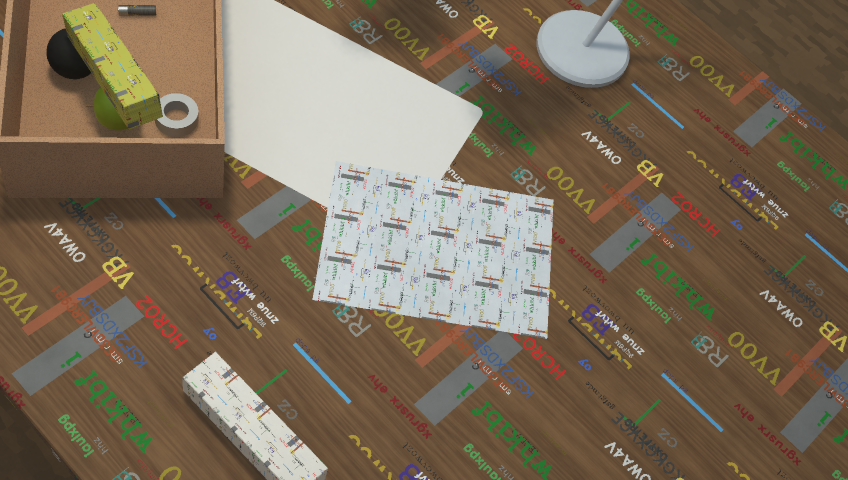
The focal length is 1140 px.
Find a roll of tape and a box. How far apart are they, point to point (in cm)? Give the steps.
Roll of tape: at (182, 124), depth ≈ 147.6 cm
Box: at (112, 66), depth ≈ 137.1 cm
Gap in the image plane ≈ 8.5 cm
Depth gap = 147.6 − 137.1 = 10.5 cm
Distance = √(gap in the image plane² + depth gap²) = √(8.5² + 10.5²) = 13.5 cm
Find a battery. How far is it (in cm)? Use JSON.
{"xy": [137, 10], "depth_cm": 156.6}
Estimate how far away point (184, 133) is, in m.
1.486
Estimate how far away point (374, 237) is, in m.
1.464
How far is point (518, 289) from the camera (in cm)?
146.2
